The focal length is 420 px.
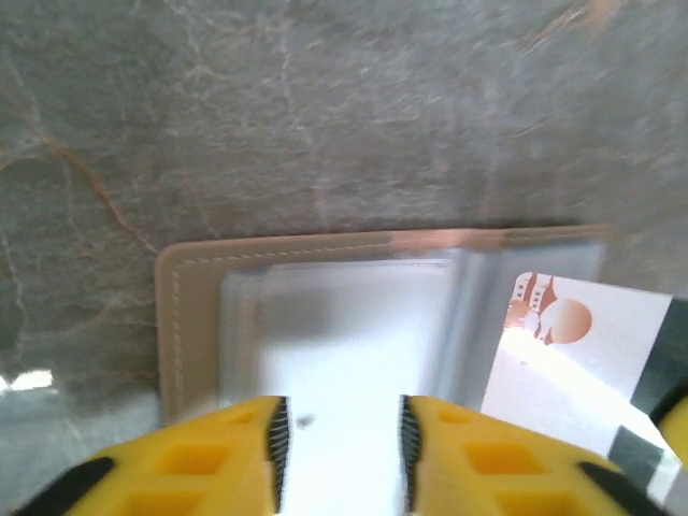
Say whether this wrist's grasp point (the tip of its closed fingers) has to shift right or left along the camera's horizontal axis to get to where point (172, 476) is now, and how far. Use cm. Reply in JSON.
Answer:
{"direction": "left", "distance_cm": 2.5}

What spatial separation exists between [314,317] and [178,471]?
0.166 feet

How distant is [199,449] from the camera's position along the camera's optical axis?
0.07m

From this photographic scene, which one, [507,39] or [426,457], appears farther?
[507,39]

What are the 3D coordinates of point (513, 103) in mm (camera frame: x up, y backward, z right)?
(45, -123, 51)

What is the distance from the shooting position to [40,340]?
0.272ft

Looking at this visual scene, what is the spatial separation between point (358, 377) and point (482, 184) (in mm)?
69

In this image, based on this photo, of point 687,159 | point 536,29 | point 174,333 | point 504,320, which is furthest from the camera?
point 687,159

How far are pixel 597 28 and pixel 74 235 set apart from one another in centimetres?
15.5

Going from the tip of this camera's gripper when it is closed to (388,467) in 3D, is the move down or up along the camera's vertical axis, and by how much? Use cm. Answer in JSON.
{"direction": "down", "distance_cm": 3.5}

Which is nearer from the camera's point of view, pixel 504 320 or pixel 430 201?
pixel 430 201

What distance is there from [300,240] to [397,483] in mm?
97

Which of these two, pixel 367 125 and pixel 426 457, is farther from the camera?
pixel 367 125

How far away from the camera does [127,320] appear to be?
9.0 cm

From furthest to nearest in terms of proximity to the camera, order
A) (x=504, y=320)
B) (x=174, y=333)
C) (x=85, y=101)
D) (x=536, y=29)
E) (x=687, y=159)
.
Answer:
1. (x=687, y=159)
2. (x=504, y=320)
3. (x=536, y=29)
4. (x=174, y=333)
5. (x=85, y=101)

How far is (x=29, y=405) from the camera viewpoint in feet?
0.28

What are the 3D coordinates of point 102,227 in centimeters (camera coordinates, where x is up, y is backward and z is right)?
(0.6, -8.2, -4.6)

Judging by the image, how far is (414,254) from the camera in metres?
0.12

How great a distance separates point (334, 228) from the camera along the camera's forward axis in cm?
10.7

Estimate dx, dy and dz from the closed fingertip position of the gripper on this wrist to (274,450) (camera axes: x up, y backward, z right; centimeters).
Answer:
(-0.6, 0.4, -1.5)

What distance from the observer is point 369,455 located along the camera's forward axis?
0.14 meters

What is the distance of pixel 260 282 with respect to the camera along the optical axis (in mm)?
102

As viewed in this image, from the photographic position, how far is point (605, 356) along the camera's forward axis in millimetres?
111

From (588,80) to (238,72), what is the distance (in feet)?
0.38

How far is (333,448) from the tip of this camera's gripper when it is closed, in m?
0.04

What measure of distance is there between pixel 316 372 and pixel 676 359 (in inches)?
3.61

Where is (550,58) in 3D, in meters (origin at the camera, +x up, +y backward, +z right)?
(0.060, -0.124, 0.063)
